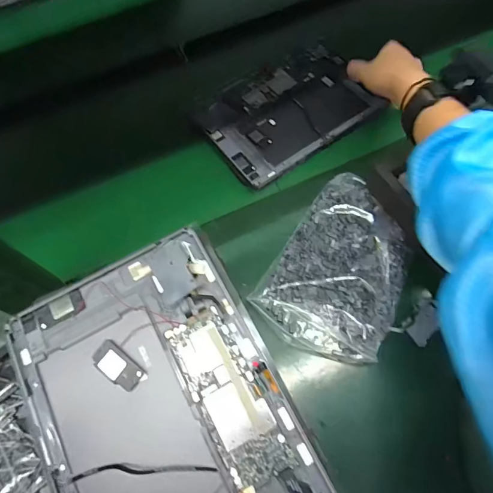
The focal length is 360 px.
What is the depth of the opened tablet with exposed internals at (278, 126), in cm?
53.4
